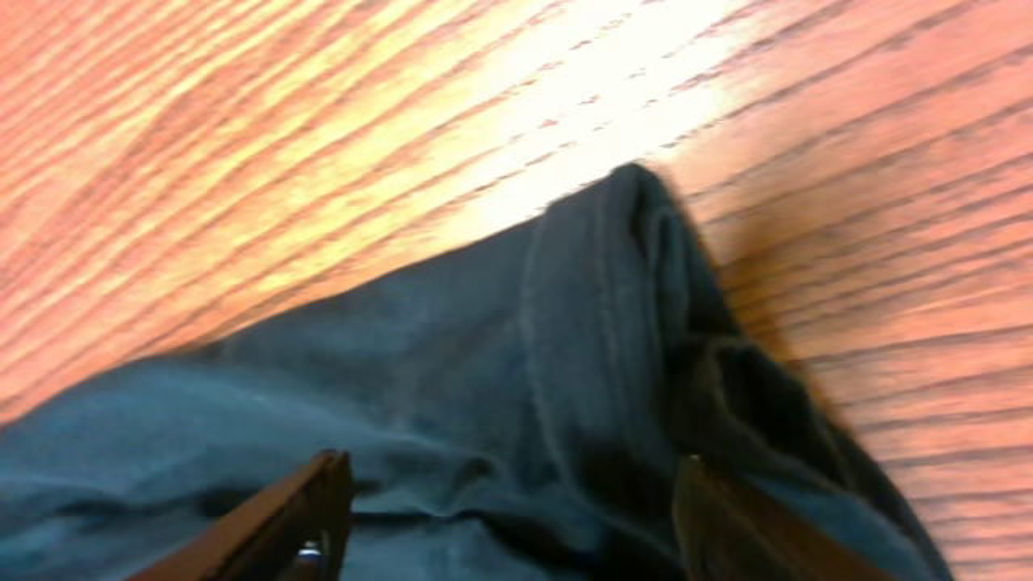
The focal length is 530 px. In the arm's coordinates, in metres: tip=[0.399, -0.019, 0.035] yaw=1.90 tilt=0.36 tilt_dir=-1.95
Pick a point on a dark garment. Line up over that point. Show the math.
Dark garment: pixel (518, 376)
Spot straight below the gripper: (547, 412)
Error right in the picture ≈ -0.009 m
Error up in the picture ≈ 0.005 m
Picture right, in the arm's axes = (cos(yaw), sin(yaw)) = (cos(1.90), sin(1.90)) = (-0.323, 0.946)
Picture up, in the arm's axes = (-sin(yaw), cos(yaw)) = (-0.946, -0.323)
Move = error right × picture right + error up × picture up = -0.009 × (-0.323, 0.946) + 0.005 × (-0.946, -0.323) = (-0.002, -0.010) m
Goal = tip + move = (0.399, -0.019) + (-0.002, -0.010) = (0.397, -0.029) m
Distance to move = √((-0.002)² + (-0.010)²) = 0.010 m
Lined up to begin with (within 0.02 m)? 0.010 < 0.02, so yes
